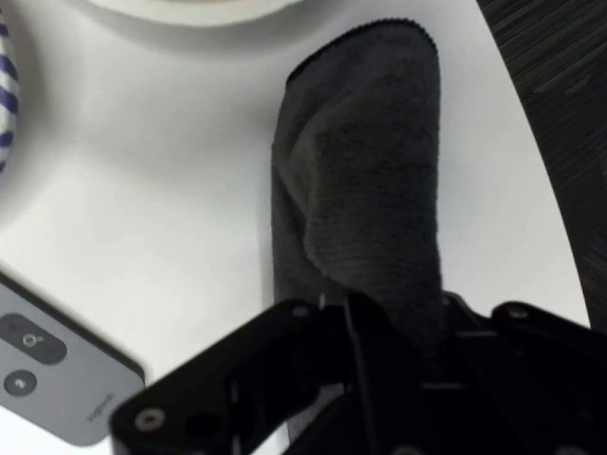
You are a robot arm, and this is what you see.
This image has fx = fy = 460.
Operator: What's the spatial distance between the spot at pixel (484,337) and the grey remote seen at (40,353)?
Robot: Best guess: 19 centimetres.
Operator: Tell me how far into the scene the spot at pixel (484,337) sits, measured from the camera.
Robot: It's roughly 10 centimetres from the lens.
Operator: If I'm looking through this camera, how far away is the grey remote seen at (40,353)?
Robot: 21 centimetres.
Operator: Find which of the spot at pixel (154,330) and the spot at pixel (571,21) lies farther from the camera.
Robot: The spot at pixel (571,21), it's more distant.
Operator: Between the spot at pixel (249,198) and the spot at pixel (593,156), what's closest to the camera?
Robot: The spot at pixel (249,198), I think.
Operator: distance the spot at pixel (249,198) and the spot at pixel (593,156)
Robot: My estimate is 131 centimetres.
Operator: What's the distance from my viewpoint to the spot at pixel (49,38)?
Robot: Approximately 19 centimetres.
